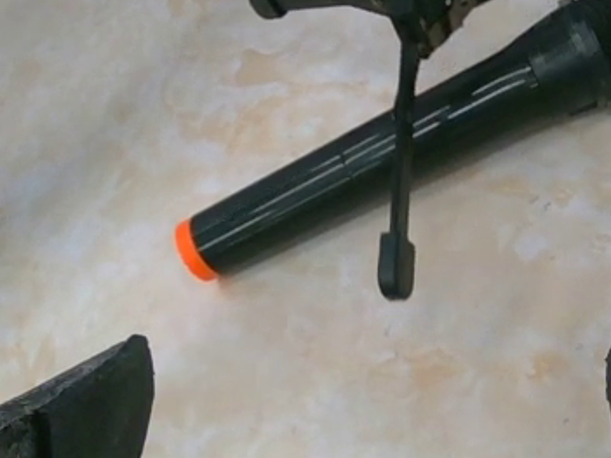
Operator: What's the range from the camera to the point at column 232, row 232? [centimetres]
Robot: About 36.0 cm.
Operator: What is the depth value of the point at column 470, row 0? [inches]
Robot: About 11.2 in.
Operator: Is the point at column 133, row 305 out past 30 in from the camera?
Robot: Nope.
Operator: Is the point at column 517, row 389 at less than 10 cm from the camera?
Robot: Nope.
